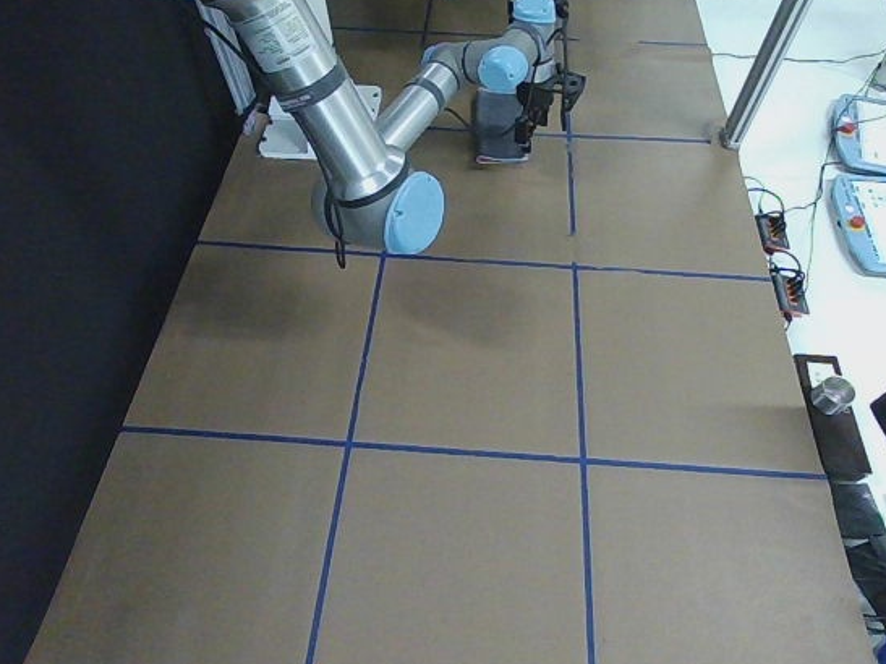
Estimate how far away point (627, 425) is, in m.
1.044
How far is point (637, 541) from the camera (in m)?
0.936
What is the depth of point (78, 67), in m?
0.952
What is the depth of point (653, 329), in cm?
115.6
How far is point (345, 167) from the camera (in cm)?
77.2
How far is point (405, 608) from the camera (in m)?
0.885
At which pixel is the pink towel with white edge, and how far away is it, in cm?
(498, 114), 150.0 cm
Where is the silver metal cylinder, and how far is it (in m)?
(834, 395), 1.091 m
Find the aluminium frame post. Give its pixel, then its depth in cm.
(778, 54), 121.4 cm
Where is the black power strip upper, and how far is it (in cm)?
(771, 225), 137.8 cm
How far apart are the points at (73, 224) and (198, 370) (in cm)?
32.3
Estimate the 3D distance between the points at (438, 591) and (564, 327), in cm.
51.1
